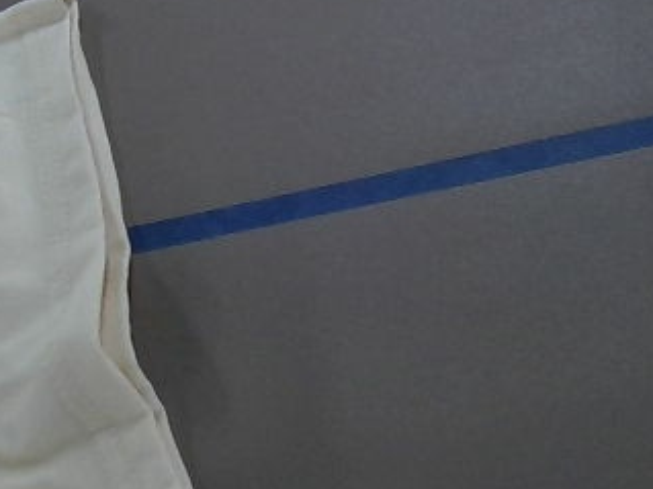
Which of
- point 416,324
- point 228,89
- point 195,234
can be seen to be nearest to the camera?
point 416,324

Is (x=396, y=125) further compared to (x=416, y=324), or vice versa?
(x=396, y=125)

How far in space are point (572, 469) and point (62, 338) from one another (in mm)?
157

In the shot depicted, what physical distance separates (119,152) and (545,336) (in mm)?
158

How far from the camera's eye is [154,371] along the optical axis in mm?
296

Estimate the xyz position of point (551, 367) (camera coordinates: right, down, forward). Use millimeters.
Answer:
(65, 35, 273)

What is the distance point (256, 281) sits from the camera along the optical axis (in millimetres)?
301

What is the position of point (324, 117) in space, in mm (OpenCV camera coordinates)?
(-1, -43, 320)

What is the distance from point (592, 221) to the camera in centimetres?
28.8

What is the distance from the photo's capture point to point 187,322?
30.0cm

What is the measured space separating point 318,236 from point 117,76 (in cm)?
10.2

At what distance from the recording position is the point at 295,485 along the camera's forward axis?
0.896ft

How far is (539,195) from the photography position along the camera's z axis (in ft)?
0.97

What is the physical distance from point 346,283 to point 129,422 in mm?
79

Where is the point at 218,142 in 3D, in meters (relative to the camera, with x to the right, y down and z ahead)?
(-0.037, -0.035, 0.324)

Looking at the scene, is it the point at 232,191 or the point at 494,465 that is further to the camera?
the point at 232,191

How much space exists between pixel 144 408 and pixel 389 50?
145 millimetres

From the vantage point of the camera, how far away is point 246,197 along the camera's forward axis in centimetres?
31.3

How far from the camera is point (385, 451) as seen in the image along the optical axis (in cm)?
27.2

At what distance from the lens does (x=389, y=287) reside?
0.29 metres

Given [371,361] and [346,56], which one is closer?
[371,361]

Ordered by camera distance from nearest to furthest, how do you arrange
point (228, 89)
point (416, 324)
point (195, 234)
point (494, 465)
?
point (494, 465), point (416, 324), point (195, 234), point (228, 89)
